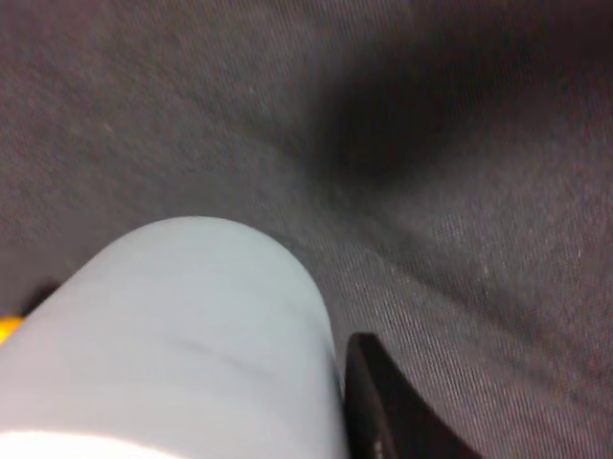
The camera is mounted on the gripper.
Q1. Quick check: how far is the surface at (603,129) from the surface at (362,19)?
A1. 4.5 in.

Q2. Depth estimate for the surface at (362,19), please.
A2. 9.7 in.

Q3. the depth at the surface at (37,52)?
A3. 10.1 in.

